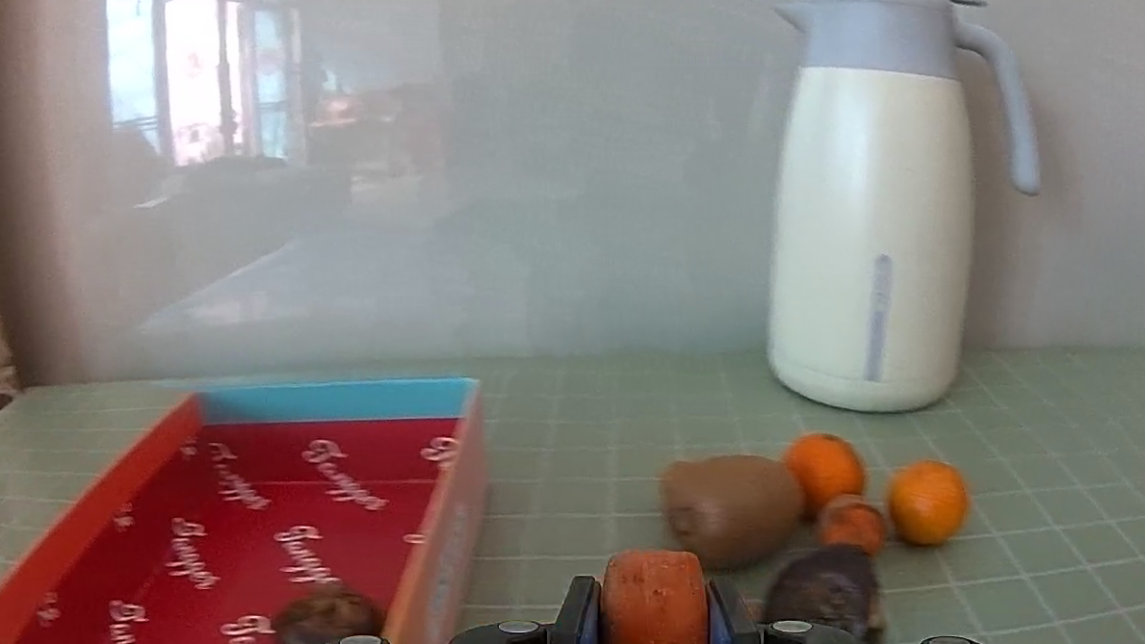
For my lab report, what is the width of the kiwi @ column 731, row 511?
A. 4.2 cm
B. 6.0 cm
B
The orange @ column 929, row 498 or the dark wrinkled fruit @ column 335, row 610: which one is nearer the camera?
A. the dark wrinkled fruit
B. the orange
A
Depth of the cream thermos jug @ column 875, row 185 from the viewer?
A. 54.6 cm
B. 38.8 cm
B
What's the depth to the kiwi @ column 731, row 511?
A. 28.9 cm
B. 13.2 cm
A
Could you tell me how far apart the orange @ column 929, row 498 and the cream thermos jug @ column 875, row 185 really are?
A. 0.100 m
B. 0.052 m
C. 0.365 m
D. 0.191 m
D
